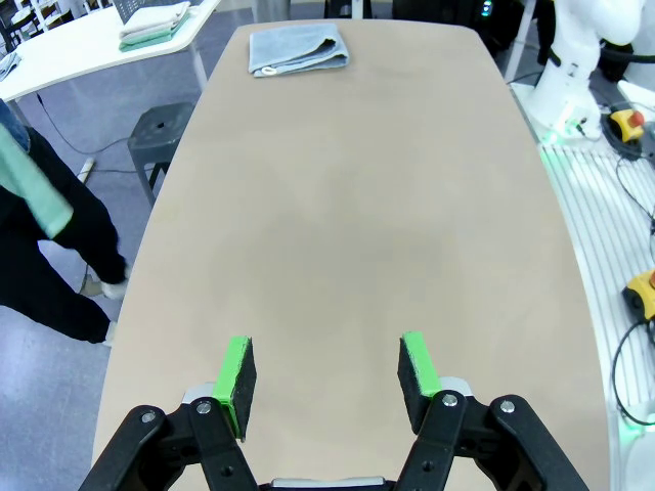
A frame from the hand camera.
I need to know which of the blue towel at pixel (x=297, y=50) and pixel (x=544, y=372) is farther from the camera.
the blue towel at pixel (x=297, y=50)

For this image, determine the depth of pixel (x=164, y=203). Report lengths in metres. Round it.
roughly 0.50 metres

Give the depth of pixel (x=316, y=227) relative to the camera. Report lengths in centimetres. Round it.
roughly 47 centimetres

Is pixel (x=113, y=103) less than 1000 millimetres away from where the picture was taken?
nope

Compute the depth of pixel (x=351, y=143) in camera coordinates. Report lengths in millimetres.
roughly 546 millimetres

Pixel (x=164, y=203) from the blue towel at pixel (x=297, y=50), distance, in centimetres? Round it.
roughly 41 centimetres

